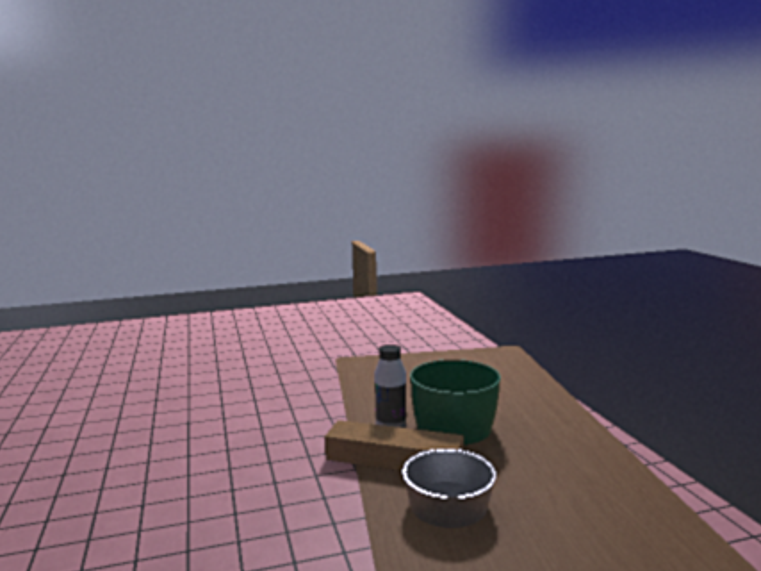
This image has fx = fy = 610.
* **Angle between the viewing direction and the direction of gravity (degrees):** 76
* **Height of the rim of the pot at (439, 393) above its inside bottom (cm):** 7
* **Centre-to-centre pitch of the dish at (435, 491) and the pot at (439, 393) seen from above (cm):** 18
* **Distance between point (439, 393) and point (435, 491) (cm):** 13
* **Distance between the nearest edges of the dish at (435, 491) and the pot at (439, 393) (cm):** 8
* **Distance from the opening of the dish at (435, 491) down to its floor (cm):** 4
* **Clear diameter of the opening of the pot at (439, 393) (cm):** 12
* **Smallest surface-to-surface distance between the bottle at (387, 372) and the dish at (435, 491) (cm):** 13
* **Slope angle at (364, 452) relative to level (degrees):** 89
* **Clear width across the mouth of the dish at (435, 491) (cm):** 9
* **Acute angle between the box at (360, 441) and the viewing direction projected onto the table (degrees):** 73
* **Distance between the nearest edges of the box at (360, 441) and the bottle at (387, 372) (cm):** 4
